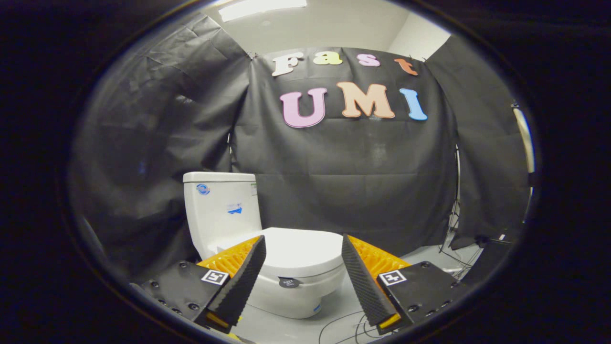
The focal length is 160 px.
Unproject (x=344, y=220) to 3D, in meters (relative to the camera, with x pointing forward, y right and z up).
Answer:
(0.826, 0.200, -0.272)

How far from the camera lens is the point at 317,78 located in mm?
872

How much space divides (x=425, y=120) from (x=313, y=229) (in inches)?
42.54

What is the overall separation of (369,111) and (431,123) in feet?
1.50

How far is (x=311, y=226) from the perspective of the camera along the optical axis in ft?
2.81

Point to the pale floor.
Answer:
(333, 305)

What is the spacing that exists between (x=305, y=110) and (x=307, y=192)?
574 mm

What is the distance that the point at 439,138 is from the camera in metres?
0.72

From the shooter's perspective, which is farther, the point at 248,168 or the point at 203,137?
the point at 248,168

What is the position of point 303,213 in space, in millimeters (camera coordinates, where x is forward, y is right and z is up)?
(866, -29, -227)

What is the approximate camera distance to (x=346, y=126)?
33.15 inches

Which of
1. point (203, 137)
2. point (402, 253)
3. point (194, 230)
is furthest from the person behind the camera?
point (402, 253)

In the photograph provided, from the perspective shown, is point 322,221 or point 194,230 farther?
point 322,221

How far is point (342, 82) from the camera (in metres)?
0.83

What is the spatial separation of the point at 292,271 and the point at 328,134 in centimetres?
79.8

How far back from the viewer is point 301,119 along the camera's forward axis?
0.90 m

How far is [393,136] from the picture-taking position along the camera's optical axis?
2.598 ft

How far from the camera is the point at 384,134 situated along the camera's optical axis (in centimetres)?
80.2
